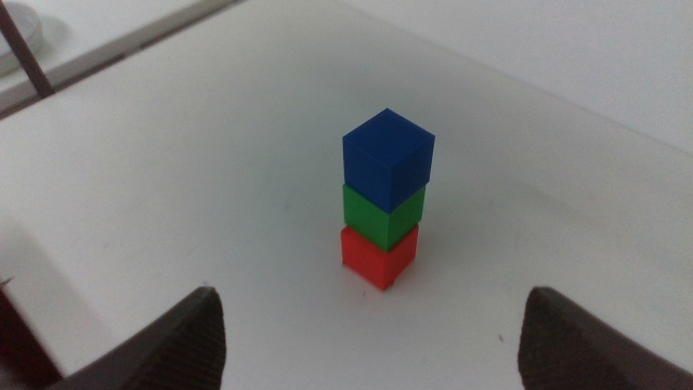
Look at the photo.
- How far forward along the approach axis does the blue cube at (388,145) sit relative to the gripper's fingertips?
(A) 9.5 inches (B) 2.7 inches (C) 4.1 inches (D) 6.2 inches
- (A) 9.5 inches
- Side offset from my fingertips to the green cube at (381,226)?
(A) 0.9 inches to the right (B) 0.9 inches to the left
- (A) 0.9 inches to the right
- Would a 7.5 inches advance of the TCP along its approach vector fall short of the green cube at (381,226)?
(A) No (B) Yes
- (B) Yes
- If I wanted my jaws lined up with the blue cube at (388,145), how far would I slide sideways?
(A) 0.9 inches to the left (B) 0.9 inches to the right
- (B) 0.9 inches to the right
